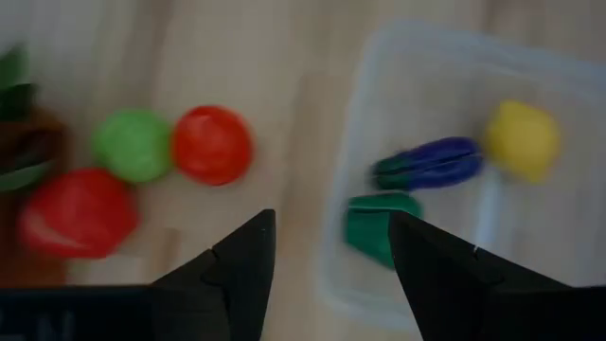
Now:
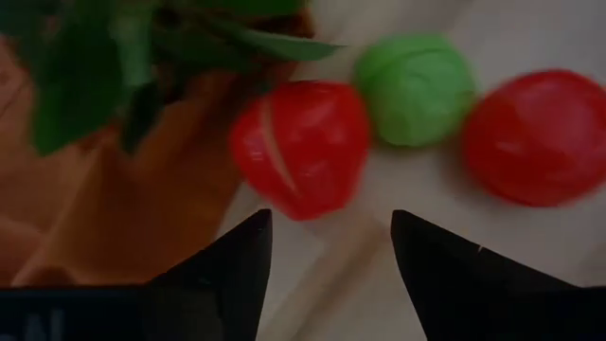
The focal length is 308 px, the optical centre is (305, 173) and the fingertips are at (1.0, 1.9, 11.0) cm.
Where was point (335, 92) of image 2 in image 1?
[77, 177]
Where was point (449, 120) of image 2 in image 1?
[160, 157]
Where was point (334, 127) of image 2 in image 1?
[87, 198]
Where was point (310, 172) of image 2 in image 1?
[86, 231]
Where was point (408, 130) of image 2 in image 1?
[140, 174]
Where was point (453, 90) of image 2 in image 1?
[151, 140]
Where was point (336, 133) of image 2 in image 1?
[90, 200]
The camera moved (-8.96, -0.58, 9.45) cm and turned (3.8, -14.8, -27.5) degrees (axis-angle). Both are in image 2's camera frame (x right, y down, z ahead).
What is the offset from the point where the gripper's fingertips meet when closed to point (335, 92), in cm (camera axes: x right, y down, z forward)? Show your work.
Same point in image 1: (77, 177)
Lens distortion: small
With the camera's turn undone = (77, 177) rotated by (-3.8, 14.8, 27.5) degrees = (196, 121)
Disparity in x = 196 - 335 = -139 px
Pixels from centre = 196 - 305 = -109 px
Depth = (focal length * move right - pixels from centre * move ahead) / disparity = (308 * (-8.96) - (-109) * 9.45) / (-139) = (-2759.68 - (-1030.05)) / (-139) = -1729.63 / (-139) = 12.4 cm
Right of the camera = (x - centre x) * depth / focal length = (335 - 305) * 12.4 / 308 = 1.2 cm
Down from the camera = (y - centre y) * depth / focal length = (92 - 173) * 12.4 / 308 = -3.3 cm
From the fingertips = (right, down, depth) - fingertips = (1.2, -3.3, 12.4) - (1.0, 1.9, 11.0) = (0.2, -5.2, 1.4) cm
Is that point where the fingertips would close? no
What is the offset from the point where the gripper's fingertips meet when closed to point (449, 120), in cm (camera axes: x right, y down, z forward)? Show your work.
Same point in image 1: (160, 157)
Lens distortion: small
With the camera's turn undone = (160, 157) rotated by (-3.8, 14.8, 27.5) degrees = (263, 135)
Disparity in x = 263 - 449 = -186 px
Pixels from centre = 263 - 305 = -42 px
Depth = (focal length * move right - pixels from centre * move ahead) / disparity = (308 * (-8.96) - (-42) * 9.45) / (-186) = (-2759.68 - (-396.9)) / (-186) = -2362.78 / (-186) = 12.7 cm
Right of the camera = (x - centre x) * depth / focal length = (449 - 305) * 12.7 / 308 = 5.9 cm
Down from the camera = (y - centre y) * depth / focal length = (120 - 173) * 12.7 / 308 = -2.2 cm
From the fingertips = (right, down, depth) - fingertips = (5.9, -2.2, 12.7) - (1.0, 1.9, 11.0) = (4.9, -4.1, 1.7) cm
Is that point where the fingertips would close? no
